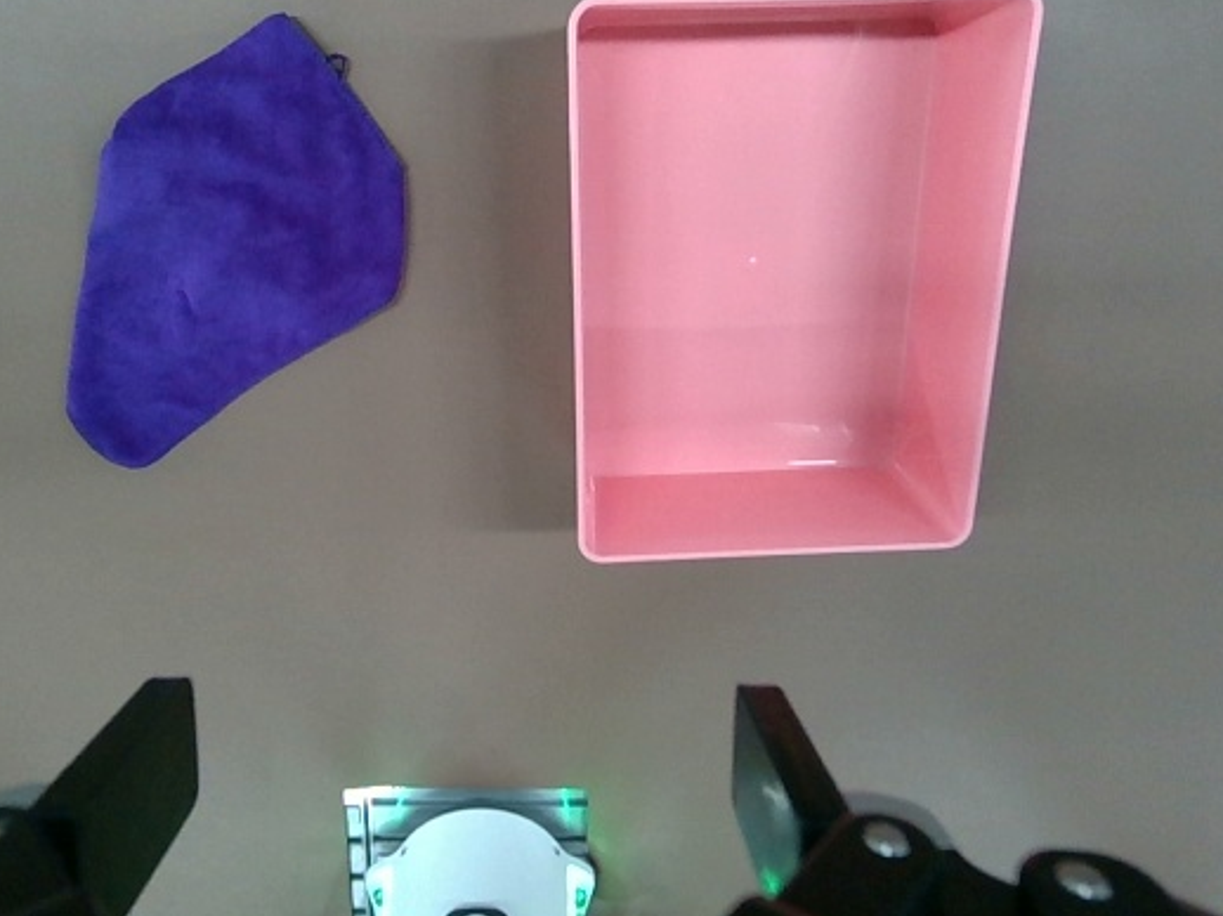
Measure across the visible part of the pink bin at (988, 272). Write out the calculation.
True span ≈ 25.3 cm
Edges: (574, 279), (1006, 270)
Span in the image = √((1006 − 574)² + (279 − 270)²) = 432 px
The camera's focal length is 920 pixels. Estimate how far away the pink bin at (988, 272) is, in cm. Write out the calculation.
Depth = focal length × true span / span in the image = 920 × 25.3 / 432 = 53.9 cm
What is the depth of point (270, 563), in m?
0.665
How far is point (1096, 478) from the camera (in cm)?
65.4
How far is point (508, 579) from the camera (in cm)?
67.2
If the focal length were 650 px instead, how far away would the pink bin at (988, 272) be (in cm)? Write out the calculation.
Depth = focal length × true span / span in the image = 650 × 25.3 / 432 = 38.1 cm
